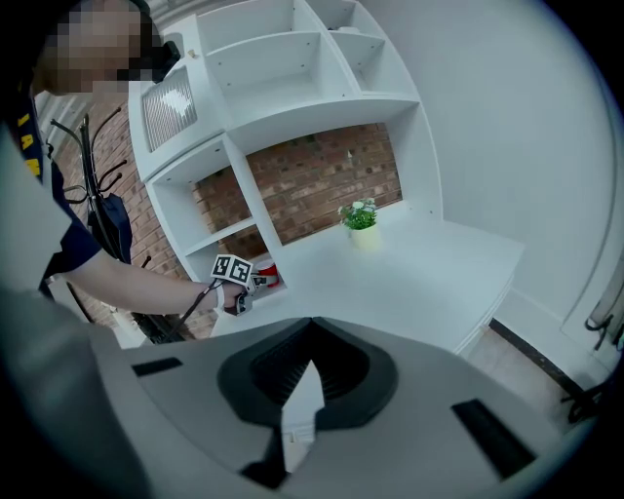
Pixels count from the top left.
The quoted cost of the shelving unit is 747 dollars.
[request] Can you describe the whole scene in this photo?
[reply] A wide fisheye view shows a white desk with shelves in front of a brick wall, with a small potted plant with white flowers on the desktop. At the left, a person with a blurred face reaches toward a red object in a lower compartment, holding a device with black-and-white square markers. A dark coat stand is behind them, and a grey and black device fills the bottom of the view.
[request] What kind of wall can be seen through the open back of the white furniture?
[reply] A brick wall is visible behind it.
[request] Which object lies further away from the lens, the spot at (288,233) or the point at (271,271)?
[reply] the spot at (288,233)
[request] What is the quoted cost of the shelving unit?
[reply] The quoted cost is 747 dollars.
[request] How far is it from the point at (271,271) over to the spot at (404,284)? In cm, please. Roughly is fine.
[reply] 40 cm
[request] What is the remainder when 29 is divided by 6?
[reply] Five
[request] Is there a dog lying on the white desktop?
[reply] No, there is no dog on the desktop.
